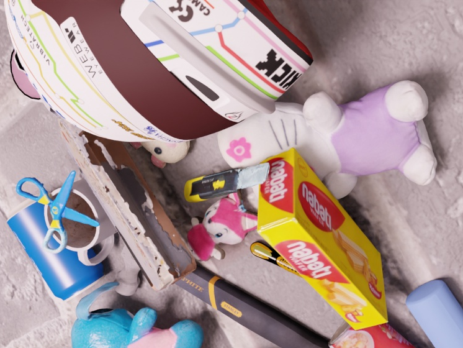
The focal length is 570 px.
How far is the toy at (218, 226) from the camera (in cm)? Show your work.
Edges: (198, 258), (255, 214)
Actual span across the view ≈ 8.8 cm
Apparent span = √((255 − 198)² + (258 − 214)²) = 72 px
Depth = focal length × actual span / apparent span = 570 × 8.8 / 72 = 69.7 cm
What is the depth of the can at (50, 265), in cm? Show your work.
Edges: (18, 210), (86, 288)
Actual span across the view ≈ 14.6 cm
Apparent span = √((86 − 18)² + (288 − 210)²) = 103 px
Depth = focal length × actual span / apparent span = 570 × 14.6 / 103 = 80.8 cm
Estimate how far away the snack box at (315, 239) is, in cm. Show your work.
Edges: (268, 176), (387, 322)
Actual span across the view ≈ 19.2 cm
Apparent span = √((387 − 268)² + (322 − 176)²) = 188 px
Depth = focal length × actual span / apparent span = 570 × 19.2 / 188 = 58.2 cm
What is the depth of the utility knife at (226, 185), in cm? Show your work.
Edges: (184, 193), (269, 172)
Actual span across the view ≈ 9.5 cm
Apparent span = √((269 − 184)² + (193 − 172)²) = 88 px
Depth = focal length × actual span / apparent span = 570 × 9.5 / 88 = 61.5 cm
